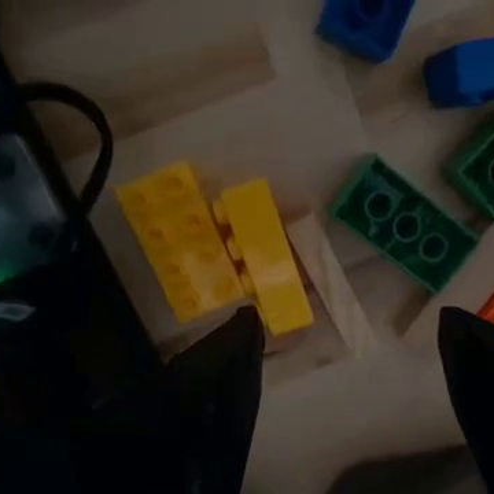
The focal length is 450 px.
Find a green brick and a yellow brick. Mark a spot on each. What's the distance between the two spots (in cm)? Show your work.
Green brick: at (383, 207), depth: about 19.3 cm
Yellow brick: at (246, 212), depth: about 17.5 cm
Difference in the image plane: about 5.7 cm
Depth difference = 19.3 - 17.5 = 1.8 cm
Straight-line distance = sqrt(difference in the image plane^2 + depth difference^2) = sqrt(5.7^2 + 1.8^2) = 6.0 cm
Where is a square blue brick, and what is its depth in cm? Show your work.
Location: (361, 25)
Edge pixels: (317, 31), (402, 31)
Span in the image = 402 - 317 = 85 px
Physical span: about 3.4 cm
Depth = focal length * physical span / span in the image = 450 * 3.4 / 85 = 18.0 cm
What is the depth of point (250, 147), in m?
0.200
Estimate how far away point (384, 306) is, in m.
0.225
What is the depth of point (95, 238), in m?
0.186
